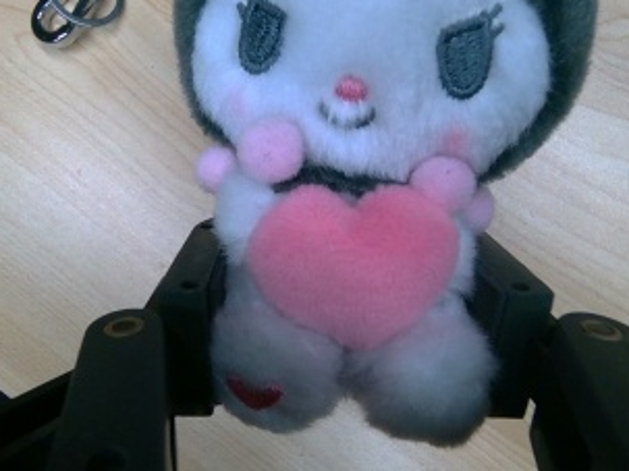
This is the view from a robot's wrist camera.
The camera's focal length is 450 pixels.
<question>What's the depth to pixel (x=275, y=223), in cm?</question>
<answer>~7 cm</answer>
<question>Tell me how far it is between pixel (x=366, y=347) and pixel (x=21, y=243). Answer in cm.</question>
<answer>~19 cm</answer>
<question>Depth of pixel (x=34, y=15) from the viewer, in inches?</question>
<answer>~7 in</answer>
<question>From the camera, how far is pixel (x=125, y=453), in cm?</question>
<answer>~5 cm</answer>
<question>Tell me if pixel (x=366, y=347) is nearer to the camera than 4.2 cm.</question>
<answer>no</answer>
